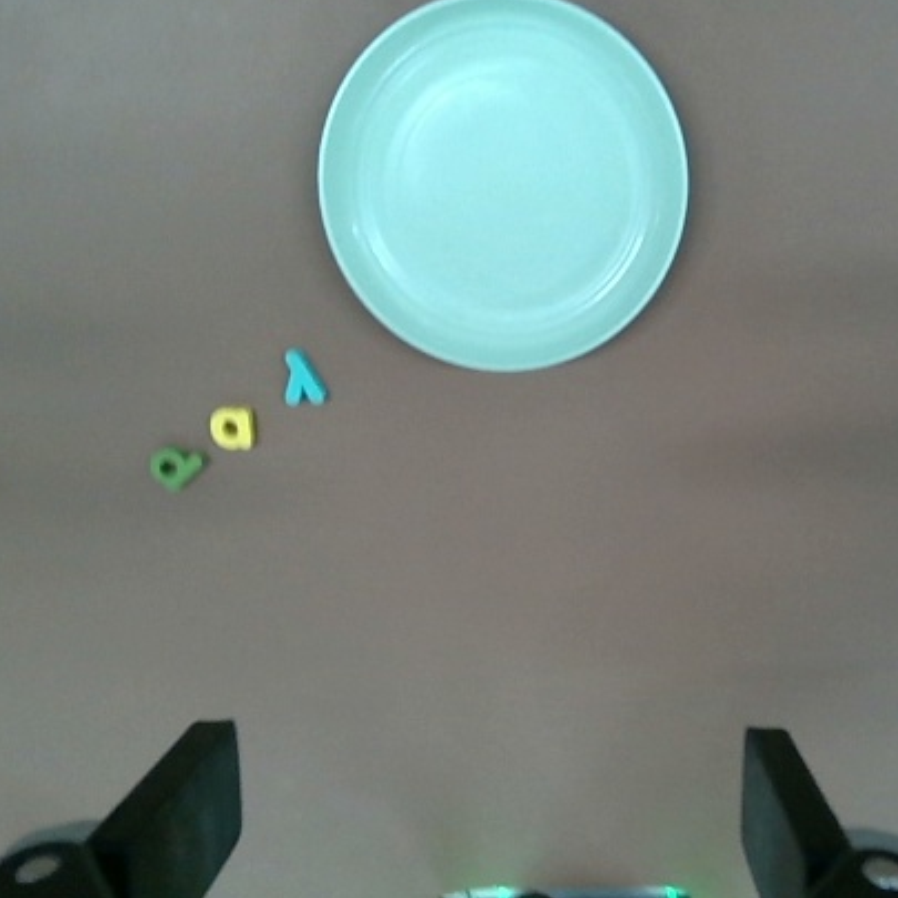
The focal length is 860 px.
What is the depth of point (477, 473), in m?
0.545
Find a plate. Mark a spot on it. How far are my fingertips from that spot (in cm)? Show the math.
Where the fingertips would meet: pixel (498, 746), depth ≈ 16.4 cm
Plate: pixel (502, 158), depth ≈ 47.2 cm
Ahead = object depth − fingertip depth = 47.2 − 16.4 = 30.8 cm
Right of the fingertips ≈ -1.8 cm
Down from the fingertips ≈ -21.1 cm
Total distance = √(ahead² + right² + down²) = √(30.8² + (-1.8)² + (-21.1)²) = 37.4 cm
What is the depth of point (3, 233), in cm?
49.8
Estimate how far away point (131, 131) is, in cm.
47.6
